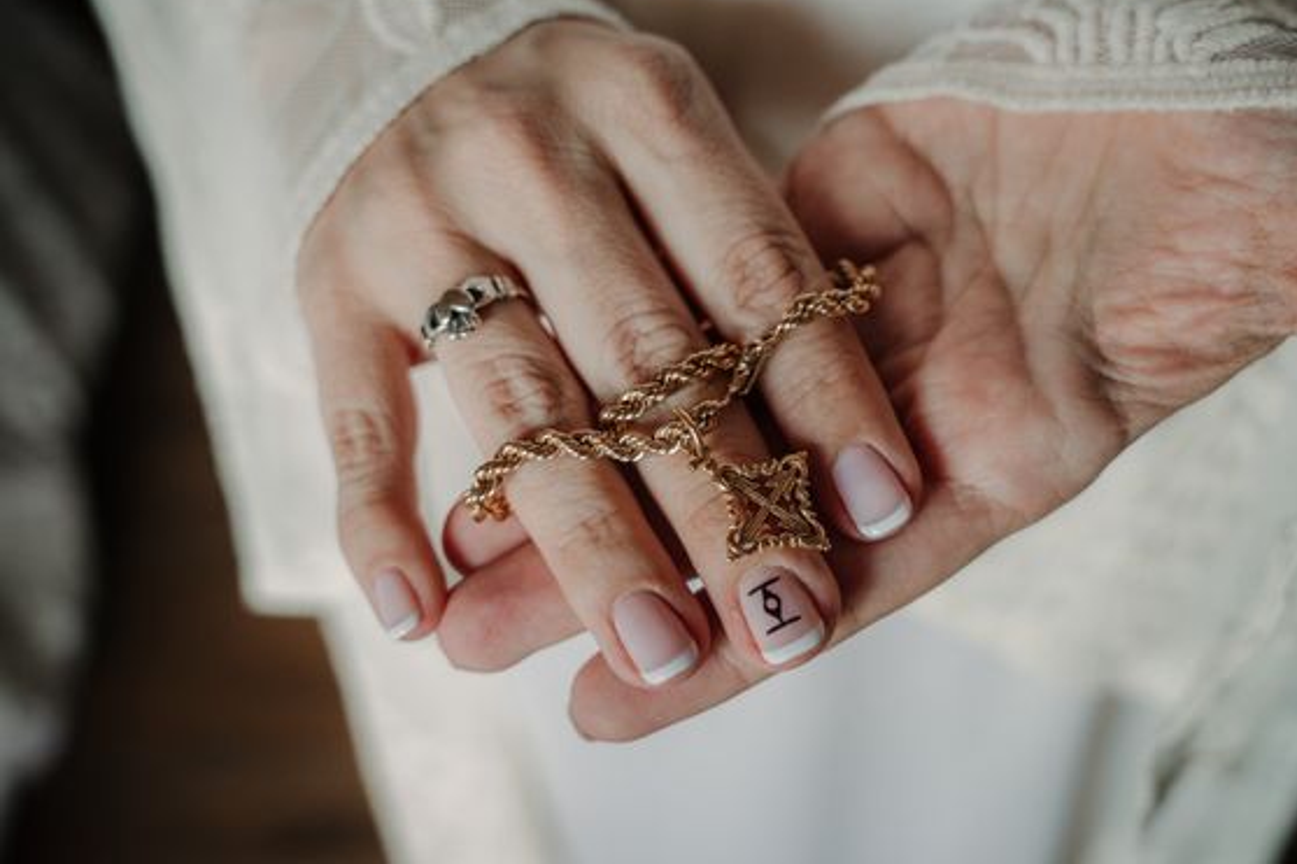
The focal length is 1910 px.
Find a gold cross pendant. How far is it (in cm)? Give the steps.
Position in the image: (771, 506)
Endpoints: (723, 464), (827, 548)
Size in the image = sqrt((827 - 723)^2 + (548 - 464)^2) = 134 px
Real size ≈ 2.2 cm
Distance = focal length * real size / size in the image = 1910 * 2.2 / 134 = 31.4 cm
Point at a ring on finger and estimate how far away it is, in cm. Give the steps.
Position in the image: (471, 306)
Endpoints: (420, 324), (527, 289)
Size in the image = sqrt((527 - 420)^2 + (324 - 289)^2) = 113 px
Real size ≈ 1.9 cm
Distance = focal length * real size / size in the image = 1910 * 1.9 / 113 = 32.1 cm
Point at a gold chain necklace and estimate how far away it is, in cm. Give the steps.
Position in the image: (688, 429)
Endpoints: (473, 513), (879, 294)
Size in the image = sqrt((879 - 473)^2 + (513 - 294)^2) = 461 px
Real size ≈ 7.6 cm
Distance = focal length * real size / size in the image = 1910 * 7.6 / 461 = 31.5 cm
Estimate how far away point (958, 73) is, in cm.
34.4
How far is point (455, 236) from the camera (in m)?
0.336
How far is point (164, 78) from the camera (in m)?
0.422
